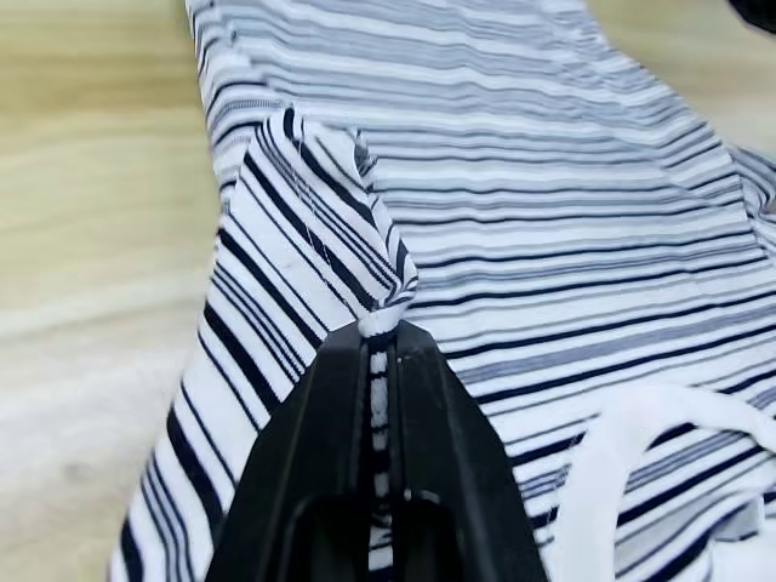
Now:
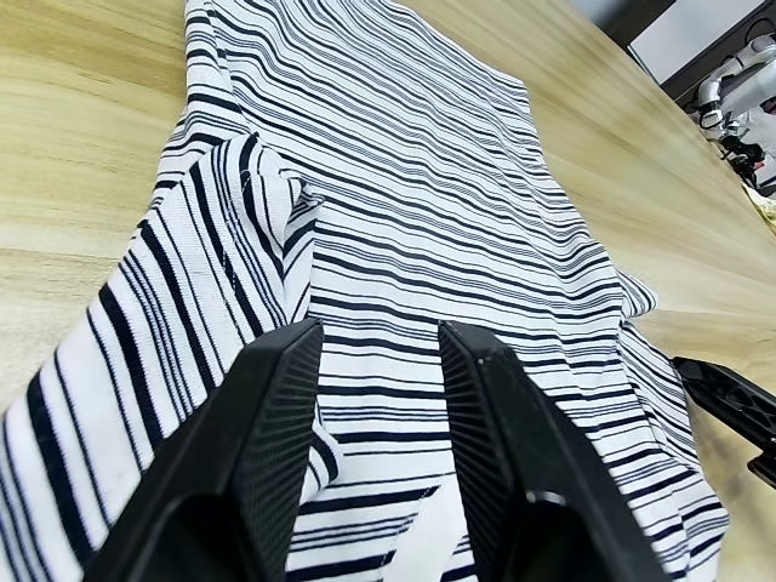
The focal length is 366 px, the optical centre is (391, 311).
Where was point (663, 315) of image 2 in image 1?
out of view
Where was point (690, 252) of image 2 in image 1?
out of view
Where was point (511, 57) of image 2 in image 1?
out of view
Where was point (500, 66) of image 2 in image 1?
out of view
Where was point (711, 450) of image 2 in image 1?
out of view
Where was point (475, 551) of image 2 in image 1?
on the gripper
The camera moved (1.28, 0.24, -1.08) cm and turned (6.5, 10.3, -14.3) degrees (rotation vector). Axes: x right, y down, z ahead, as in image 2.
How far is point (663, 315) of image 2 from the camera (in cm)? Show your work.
In image 1: out of view, so can't triangulate
Depth ≈ 35.1 cm
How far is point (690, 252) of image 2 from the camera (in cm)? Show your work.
In image 1: out of view, so can't triangulate
Depth ≈ 49.6 cm
